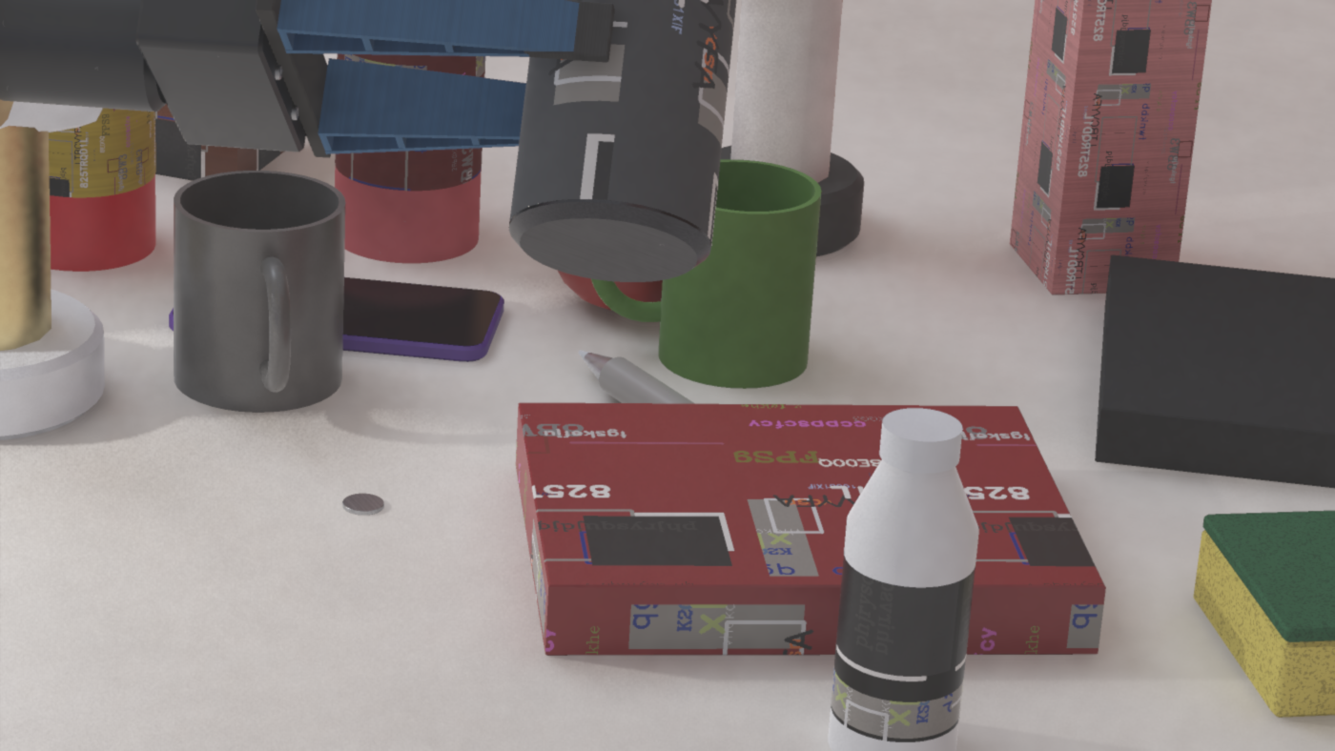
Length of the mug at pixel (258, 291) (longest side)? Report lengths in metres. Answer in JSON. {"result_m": 0.12}
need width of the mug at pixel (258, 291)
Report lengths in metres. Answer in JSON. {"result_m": 0.08}
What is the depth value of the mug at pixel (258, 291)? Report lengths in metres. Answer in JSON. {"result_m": 1.56}
